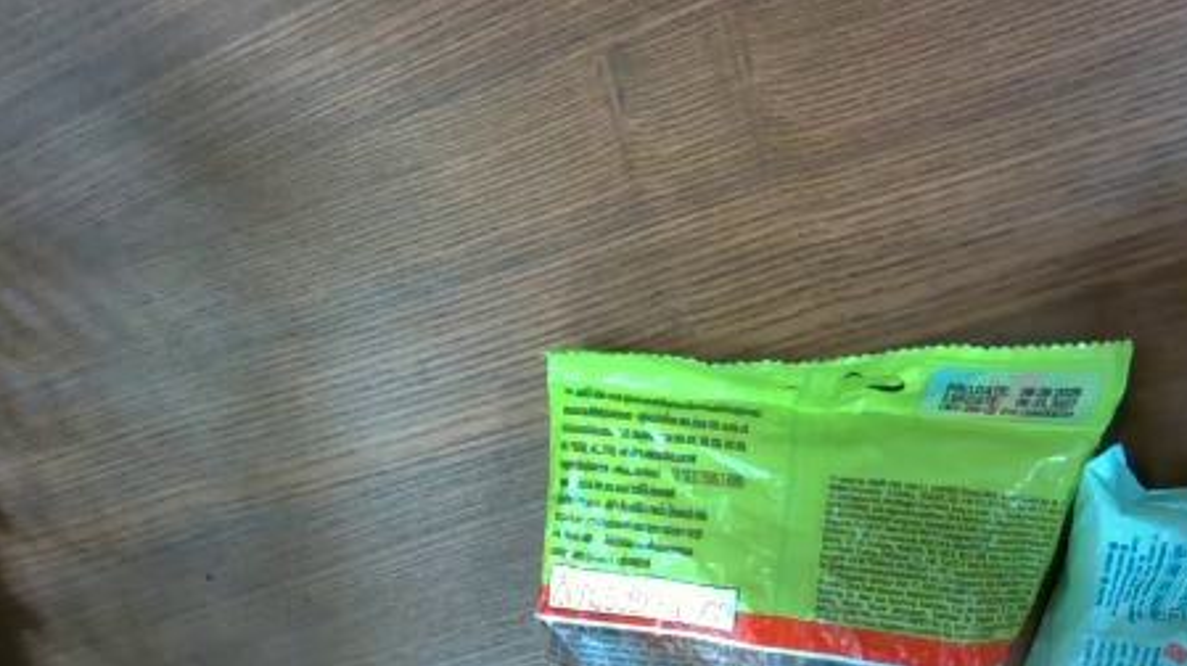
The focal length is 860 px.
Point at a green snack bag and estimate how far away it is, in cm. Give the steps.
Location: (812, 506)
Endpoints: (541, 593), (1015, 628)
Size in the image = sqrt((1015 - 541)^2 + (628 - 593)^2) = 475 px
Actual size ≈ 12.2 cm
Distance from the camera = focal length * actual size / size in the image = 860 * 12.2 / 475 = 22.1 cm
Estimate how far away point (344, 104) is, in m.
0.25
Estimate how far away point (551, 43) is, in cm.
24.3
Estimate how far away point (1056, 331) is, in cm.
23.3
